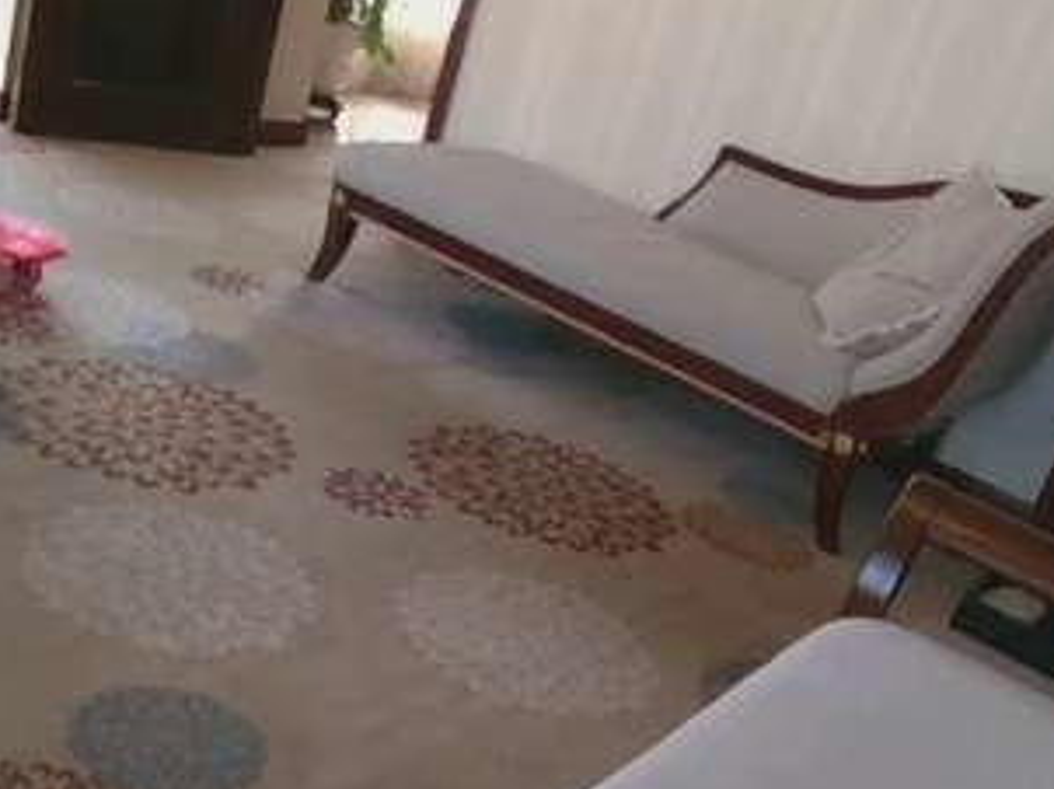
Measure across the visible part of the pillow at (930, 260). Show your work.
Real span ≈ 51.1 cm
Edge pixels: (825, 340), (1006, 203)
Span in the image = √((1006 - 825)² + (340 - 203)²) = 227 px
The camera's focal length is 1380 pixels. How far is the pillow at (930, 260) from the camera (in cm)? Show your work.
Distance = focal length · real span / span in the image = 1380 · 51.1 / 227 = 310.7 cm
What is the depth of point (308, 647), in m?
2.029
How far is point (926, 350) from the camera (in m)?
2.805
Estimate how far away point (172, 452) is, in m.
2.468
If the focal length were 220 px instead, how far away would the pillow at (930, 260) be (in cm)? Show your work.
Distance = focal length · real span / span in the image = 220 · 51.1 / 227 = 49.5 cm
